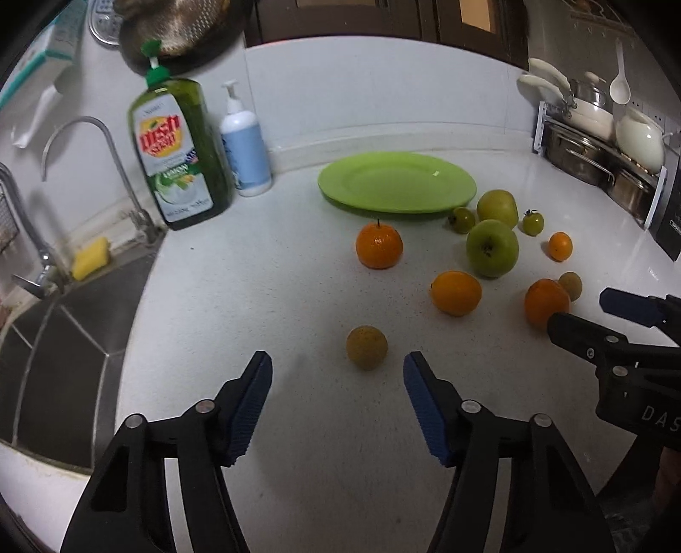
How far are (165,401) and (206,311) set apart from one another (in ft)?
0.294

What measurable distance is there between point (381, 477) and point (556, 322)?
12.7 cm

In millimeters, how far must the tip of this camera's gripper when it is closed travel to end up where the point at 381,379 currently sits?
46

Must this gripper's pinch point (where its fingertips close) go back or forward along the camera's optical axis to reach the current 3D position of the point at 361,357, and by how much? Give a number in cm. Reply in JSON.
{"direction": "forward", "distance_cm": 2.3}

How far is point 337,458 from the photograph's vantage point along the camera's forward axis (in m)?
0.125

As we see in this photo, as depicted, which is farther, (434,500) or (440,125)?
(440,125)

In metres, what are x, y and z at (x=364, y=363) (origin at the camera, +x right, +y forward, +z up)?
(0.017, 0.155, -0.046)

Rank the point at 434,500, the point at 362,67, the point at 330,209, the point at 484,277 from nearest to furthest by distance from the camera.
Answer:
1. the point at 434,500
2. the point at 484,277
3. the point at 330,209
4. the point at 362,67

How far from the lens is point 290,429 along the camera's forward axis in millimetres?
140

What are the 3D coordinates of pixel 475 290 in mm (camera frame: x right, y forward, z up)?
(98, 168, -1)

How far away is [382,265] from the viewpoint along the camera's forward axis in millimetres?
219

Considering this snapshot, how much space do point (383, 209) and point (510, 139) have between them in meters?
0.550

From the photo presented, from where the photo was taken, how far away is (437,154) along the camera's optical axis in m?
0.454

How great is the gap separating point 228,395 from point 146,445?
36 mm

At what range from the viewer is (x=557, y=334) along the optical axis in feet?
0.334

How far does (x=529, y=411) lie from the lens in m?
0.123

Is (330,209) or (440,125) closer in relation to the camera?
(330,209)

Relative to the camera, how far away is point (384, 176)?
1.197 ft

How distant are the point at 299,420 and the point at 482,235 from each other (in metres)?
0.194

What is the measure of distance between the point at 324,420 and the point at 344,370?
0.037m

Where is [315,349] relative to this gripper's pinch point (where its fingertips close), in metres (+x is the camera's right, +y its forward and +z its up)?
(-0.015, 0.048, -0.008)

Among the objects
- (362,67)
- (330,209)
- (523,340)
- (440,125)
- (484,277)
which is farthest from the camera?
(440,125)

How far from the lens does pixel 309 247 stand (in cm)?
26.3

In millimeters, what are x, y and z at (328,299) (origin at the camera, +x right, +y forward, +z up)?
(-7, 210, -8)

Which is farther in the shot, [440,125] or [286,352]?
[440,125]

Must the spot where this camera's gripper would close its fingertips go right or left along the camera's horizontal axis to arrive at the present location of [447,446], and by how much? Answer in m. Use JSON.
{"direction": "right", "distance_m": 0.032}

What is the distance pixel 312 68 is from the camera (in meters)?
0.325
